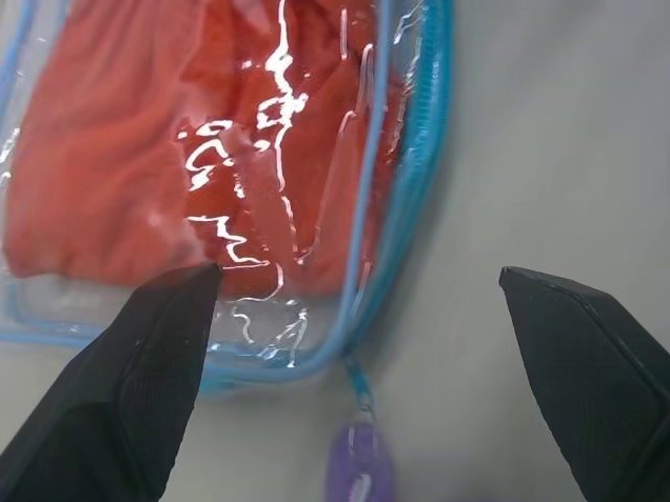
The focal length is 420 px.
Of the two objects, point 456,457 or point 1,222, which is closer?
point 456,457

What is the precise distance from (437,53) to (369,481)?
14.4 centimetres

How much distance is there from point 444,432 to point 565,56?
127mm

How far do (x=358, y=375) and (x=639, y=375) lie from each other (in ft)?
0.294

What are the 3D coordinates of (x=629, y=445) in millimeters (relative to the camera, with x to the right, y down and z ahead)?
(44, 29, 61)

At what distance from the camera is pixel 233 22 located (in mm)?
155

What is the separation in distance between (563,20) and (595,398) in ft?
0.417

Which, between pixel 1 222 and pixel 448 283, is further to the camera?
pixel 1 222

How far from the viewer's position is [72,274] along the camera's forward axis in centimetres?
17.0

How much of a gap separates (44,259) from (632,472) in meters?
0.198

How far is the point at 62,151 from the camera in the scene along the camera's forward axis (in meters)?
0.161

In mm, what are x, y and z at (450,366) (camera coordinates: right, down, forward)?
(36, 36, 128)

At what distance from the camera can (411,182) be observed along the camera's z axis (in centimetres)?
13.5

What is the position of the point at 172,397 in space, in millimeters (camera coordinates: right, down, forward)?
(-28, 25, 70)

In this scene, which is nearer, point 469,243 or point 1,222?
point 469,243

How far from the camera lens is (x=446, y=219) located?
0.135m

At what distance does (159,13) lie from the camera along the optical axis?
0.563 feet

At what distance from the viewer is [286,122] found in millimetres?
139

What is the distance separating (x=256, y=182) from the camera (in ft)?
0.459

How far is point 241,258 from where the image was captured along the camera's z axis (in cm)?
13.7
